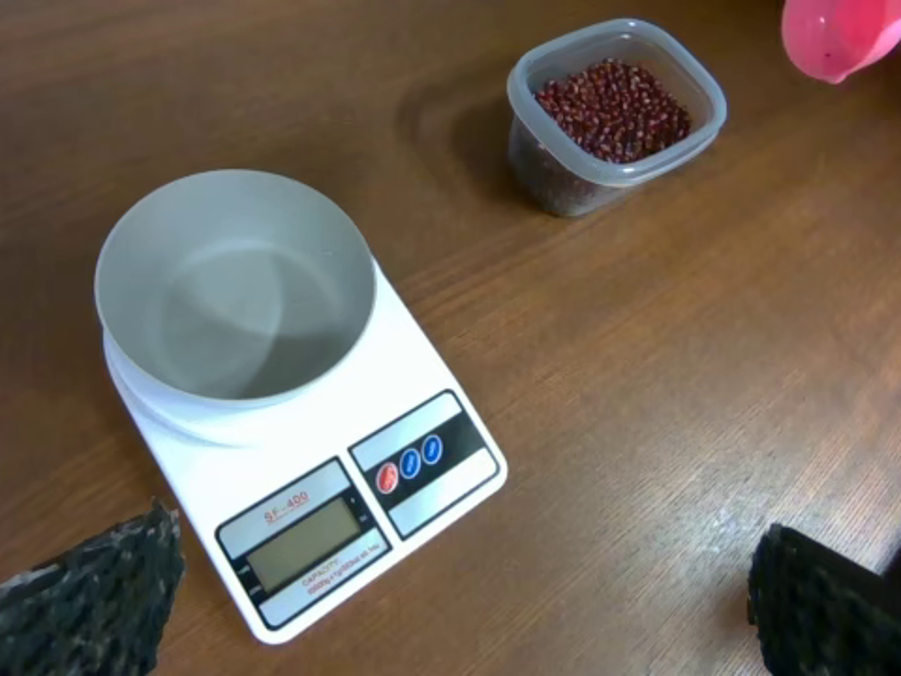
In which direction and by how much should the end effector translate sideways to align with the display seen at 280,560? Give it in m.

About 0.093 m left.

How far above or below the gripper's pointing line does the display seen at 280,560 sit in the in-hand camera? Give it in m.

Around 0.151 m down, I think.

Forward distance along the approach axis, fingertips to the blue button seen at 430,447? Give it in m.

0.203 m in the pointing direction.

Along the approach vector, what's the offset from the TCP to the display seen at 280,560? Give it in m.

The display seen at 280,560 is 0.143 m ahead.

Looking at this frame, should the TCP go left to align with the blue button seen at 430,447? Write 1 for yes and 0 for no.

1

